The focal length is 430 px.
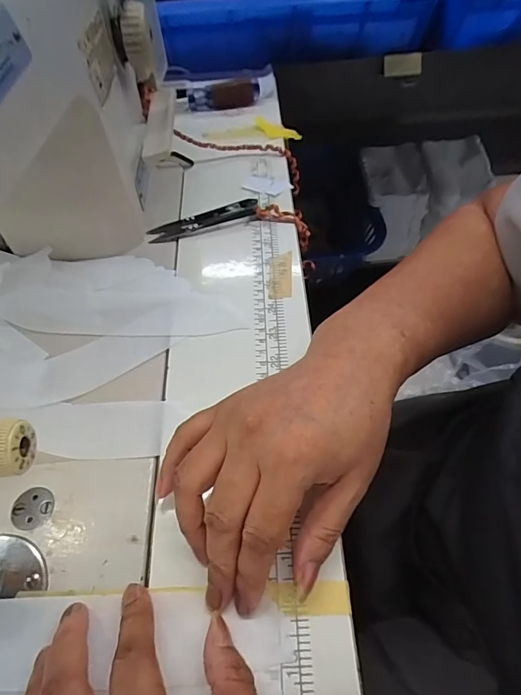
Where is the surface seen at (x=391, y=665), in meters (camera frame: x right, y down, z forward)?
(0.093, 0.225, 0.307)

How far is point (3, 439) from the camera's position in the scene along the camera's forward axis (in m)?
0.143

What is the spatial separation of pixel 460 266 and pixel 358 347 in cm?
11.6

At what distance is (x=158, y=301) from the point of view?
34.4cm

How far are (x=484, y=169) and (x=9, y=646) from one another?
1083 millimetres

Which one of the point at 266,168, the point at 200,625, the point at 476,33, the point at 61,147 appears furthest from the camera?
the point at 476,33

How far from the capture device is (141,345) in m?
0.323

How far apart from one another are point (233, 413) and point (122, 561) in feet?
0.345

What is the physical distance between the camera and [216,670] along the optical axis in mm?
193

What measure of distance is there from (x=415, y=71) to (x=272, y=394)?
0.580 metres

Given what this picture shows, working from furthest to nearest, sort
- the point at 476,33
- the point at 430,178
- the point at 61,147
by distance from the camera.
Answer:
the point at 430,178 > the point at 476,33 > the point at 61,147

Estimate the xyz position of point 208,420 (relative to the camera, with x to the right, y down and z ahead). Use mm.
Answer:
(-29, 41, 244)

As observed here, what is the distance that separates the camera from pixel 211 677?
0.192 meters

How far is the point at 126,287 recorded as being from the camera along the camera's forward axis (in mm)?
350

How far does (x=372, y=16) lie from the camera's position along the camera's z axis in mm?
539

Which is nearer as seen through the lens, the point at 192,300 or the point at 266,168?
the point at 192,300

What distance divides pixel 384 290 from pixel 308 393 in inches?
4.15

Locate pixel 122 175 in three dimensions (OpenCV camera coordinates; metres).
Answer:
(-0.108, -0.135, 0.340)

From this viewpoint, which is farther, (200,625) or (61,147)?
(61,147)

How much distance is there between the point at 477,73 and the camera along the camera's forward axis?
674 millimetres

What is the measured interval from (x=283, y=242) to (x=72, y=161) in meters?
0.176

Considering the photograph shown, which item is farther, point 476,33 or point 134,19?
point 476,33

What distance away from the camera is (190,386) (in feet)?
0.994
